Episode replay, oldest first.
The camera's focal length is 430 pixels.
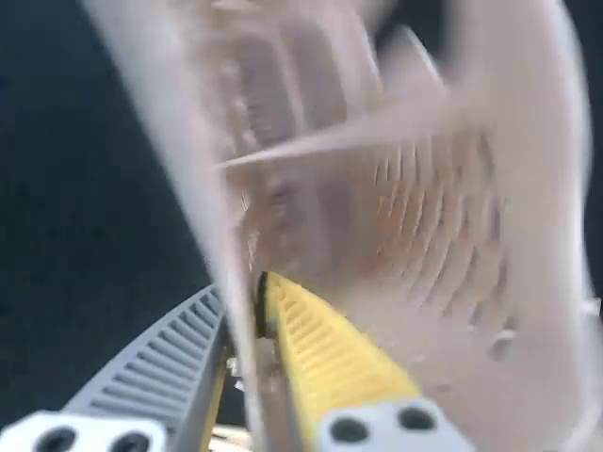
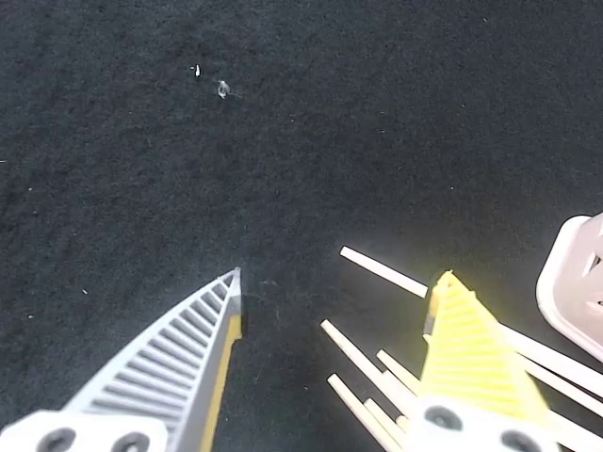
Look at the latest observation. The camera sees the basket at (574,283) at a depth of twenty-one centimetres.
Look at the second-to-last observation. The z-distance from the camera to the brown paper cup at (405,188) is twenty-two centimetres.
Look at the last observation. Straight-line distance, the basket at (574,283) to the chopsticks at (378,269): ten centimetres.
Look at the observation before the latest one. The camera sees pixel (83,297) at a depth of twenty-four centimetres.
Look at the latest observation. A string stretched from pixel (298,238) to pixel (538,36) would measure twenty-two centimetres.
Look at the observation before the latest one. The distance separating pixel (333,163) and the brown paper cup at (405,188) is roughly four centimetres.
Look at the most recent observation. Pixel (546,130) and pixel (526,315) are twelve centimetres apart.
